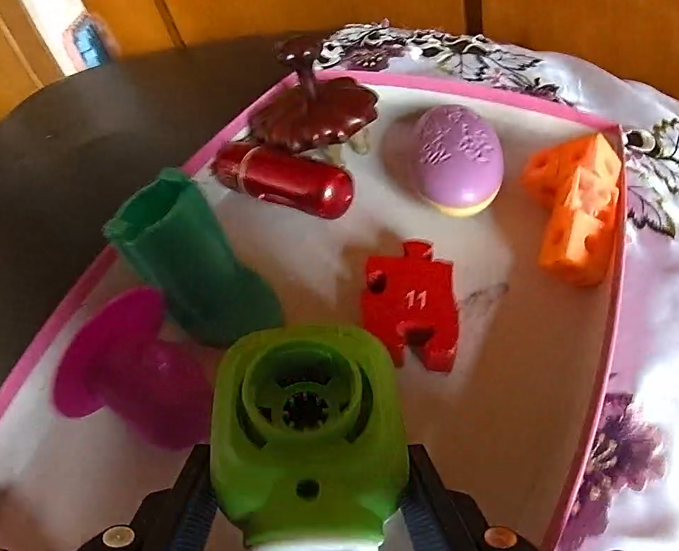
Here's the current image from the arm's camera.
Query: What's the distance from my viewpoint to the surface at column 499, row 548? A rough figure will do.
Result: about 3 inches
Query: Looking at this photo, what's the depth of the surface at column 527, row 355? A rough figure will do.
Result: about 5 inches
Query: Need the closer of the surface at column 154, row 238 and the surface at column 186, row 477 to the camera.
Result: the surface at column 186, row 477
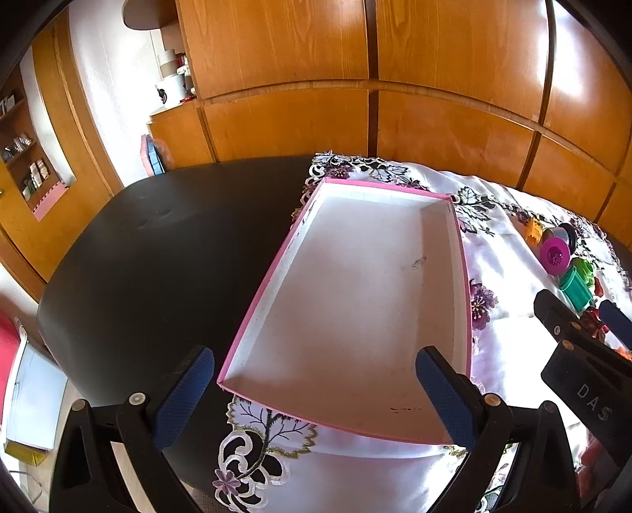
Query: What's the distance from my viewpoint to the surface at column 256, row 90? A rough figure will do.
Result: about 15 inches
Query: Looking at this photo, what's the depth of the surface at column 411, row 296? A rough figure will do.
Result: about 9 inches
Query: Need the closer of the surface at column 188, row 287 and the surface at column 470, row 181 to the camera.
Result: the surface at column 188, row 287
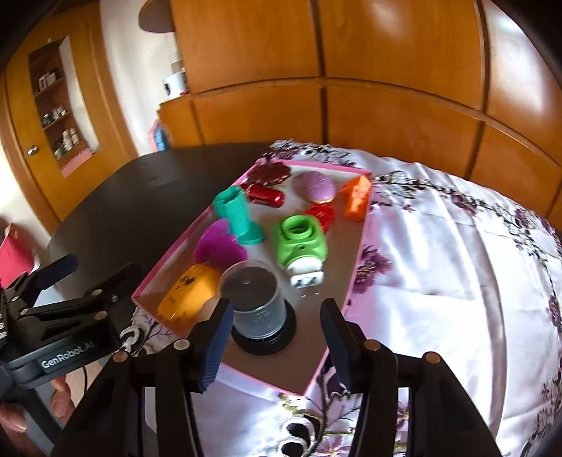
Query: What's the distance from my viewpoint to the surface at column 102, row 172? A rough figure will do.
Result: about 49 inches
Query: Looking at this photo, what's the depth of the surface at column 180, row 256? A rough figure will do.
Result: about 9 inches
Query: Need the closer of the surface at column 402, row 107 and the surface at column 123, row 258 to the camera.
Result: the surface at column 123, row 258
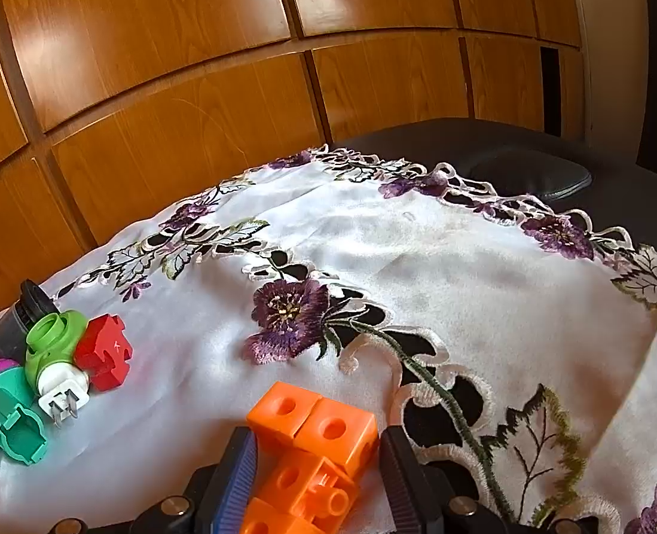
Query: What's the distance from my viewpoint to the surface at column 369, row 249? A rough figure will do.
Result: about 9 inches
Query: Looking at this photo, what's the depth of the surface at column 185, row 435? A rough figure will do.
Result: about 5 inches
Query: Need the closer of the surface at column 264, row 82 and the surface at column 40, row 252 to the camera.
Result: the surface at column 40, row 252
